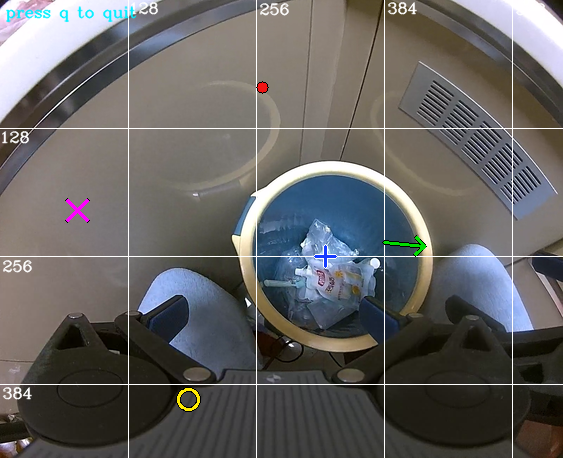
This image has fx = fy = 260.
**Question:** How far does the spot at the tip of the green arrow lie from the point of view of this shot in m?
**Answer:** 0.357

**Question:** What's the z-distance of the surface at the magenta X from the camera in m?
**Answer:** 0.184

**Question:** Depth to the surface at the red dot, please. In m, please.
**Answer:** 0.273

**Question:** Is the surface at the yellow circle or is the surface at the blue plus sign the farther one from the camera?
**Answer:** surface at the blue plus sign

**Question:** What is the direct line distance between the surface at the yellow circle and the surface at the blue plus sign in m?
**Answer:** 0.502

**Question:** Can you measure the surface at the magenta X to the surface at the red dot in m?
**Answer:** 0.240

